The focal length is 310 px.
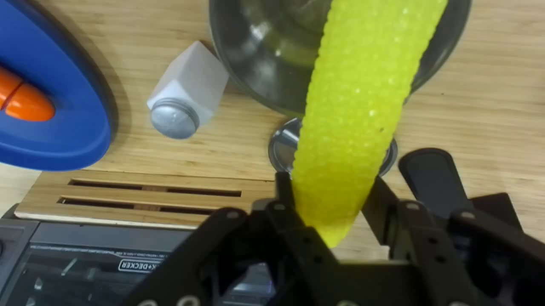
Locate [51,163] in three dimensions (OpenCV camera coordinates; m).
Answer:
(-0.262, 0.010, 0.369)

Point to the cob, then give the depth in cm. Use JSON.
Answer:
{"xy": [362, 93], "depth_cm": 12.3}

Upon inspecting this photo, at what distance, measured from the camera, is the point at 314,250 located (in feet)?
0.30

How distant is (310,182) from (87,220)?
316 mm

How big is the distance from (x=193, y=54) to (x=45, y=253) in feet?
0.95

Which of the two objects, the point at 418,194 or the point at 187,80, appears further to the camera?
the point at 418,194

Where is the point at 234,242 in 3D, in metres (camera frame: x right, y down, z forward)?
(-0.014, 0.031, 0.110)

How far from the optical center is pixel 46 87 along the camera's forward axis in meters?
0.29

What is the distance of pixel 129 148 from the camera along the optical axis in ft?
1.15

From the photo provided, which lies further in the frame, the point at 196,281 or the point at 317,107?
the point at 317,107

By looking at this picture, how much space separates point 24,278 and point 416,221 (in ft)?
1.32

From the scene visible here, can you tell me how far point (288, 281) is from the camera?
0.09m

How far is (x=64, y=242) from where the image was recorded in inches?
13.49

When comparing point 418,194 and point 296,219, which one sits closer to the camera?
point 296,219

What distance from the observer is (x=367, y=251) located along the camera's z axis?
0.49 meters

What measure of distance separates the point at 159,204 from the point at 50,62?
0.18 metres

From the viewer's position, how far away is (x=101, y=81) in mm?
276

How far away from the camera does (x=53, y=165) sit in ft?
1.21
